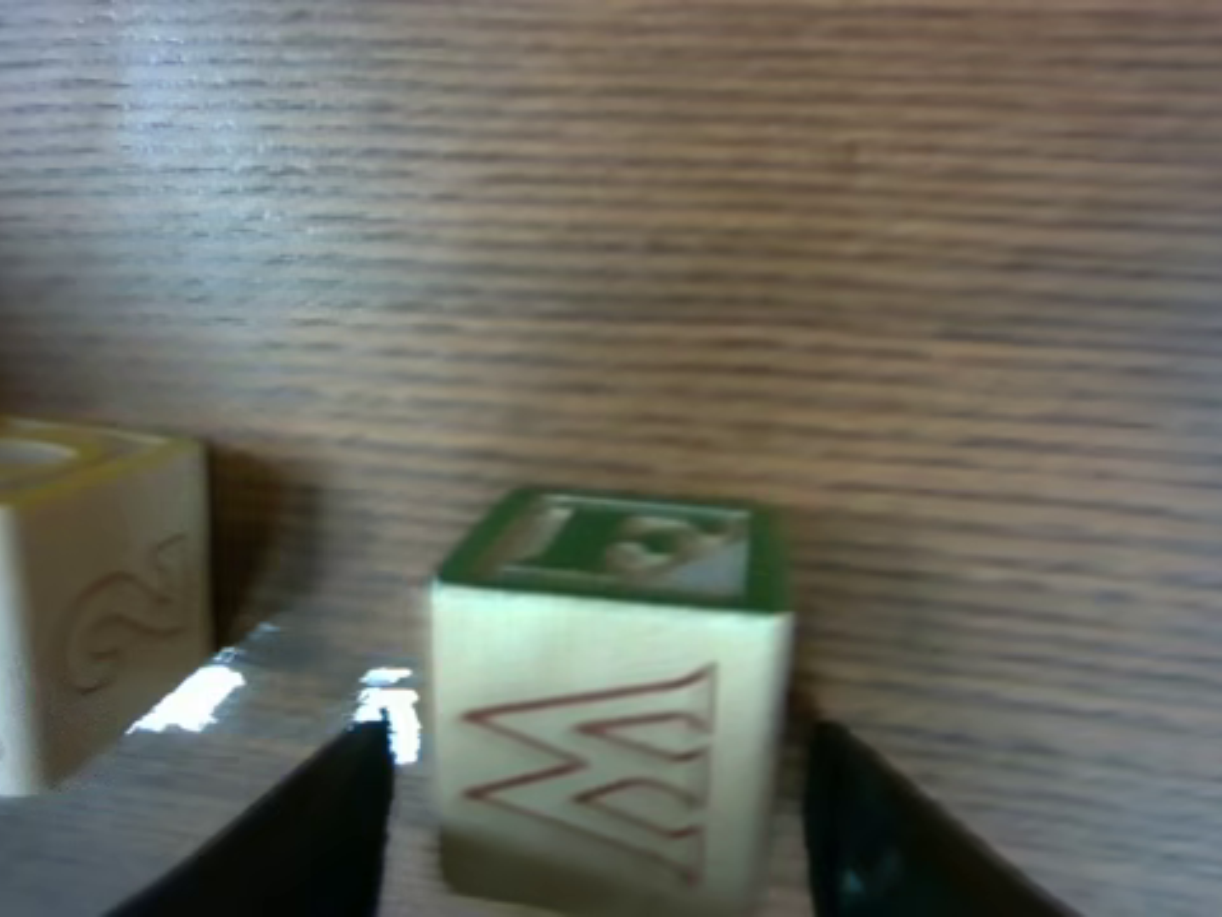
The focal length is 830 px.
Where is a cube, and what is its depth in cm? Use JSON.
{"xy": [609, 594], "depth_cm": 6.7}
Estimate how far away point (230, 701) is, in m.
0.110
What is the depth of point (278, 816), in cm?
6.9
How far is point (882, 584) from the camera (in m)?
0.092
